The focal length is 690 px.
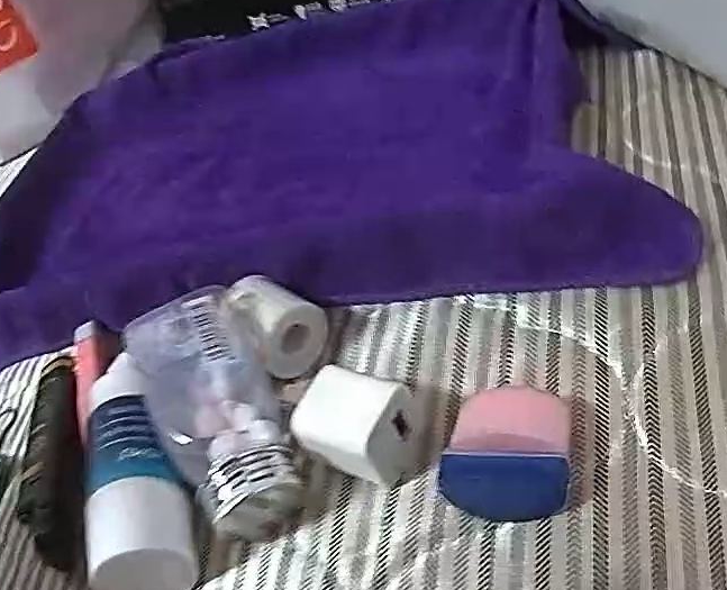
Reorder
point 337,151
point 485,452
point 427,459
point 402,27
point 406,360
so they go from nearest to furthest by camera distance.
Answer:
point 485,452
point 427,459
point 406,360
point 337,151
point 402,27

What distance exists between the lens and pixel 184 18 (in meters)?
0.494

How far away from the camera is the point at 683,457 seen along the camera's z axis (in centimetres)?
17.8

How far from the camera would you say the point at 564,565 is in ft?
0.554

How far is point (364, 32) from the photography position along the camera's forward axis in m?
0.391

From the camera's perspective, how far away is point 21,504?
24.8cm

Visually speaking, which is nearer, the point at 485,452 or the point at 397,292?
the point at 485,452

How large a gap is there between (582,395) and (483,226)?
6.4cm

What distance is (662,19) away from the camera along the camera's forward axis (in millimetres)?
292

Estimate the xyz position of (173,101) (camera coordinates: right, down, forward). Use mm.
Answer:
(-131, -127, 436)

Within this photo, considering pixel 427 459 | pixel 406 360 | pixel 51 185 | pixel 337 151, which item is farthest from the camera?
pixel 51 185

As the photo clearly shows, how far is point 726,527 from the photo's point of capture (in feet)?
0.521

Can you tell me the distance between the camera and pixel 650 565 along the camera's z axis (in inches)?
6.30

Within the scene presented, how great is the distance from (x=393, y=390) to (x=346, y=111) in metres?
0.210

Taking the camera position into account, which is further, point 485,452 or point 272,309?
point 272,309

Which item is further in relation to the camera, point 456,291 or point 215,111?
point 215,111

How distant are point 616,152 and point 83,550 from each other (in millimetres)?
269

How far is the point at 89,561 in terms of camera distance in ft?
0.619

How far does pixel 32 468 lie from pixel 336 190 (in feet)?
0.584

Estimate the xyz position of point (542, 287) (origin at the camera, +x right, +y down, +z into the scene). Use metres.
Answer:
(0.062, -0.003, 0.236)

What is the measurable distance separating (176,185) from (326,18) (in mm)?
130

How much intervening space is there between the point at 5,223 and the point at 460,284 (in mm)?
294

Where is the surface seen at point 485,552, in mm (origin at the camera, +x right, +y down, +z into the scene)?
(32, 71, 180)
